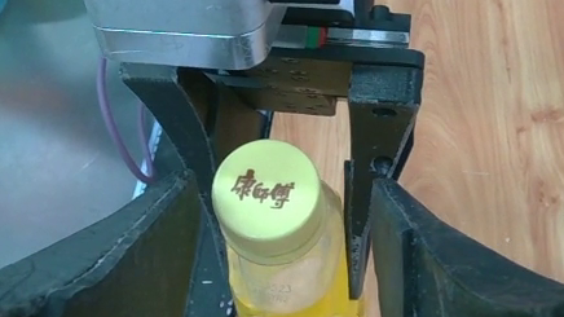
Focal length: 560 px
With respect to the gripper tips, the lateral displacement of the yellow bottle is 0.1 cm to the left.
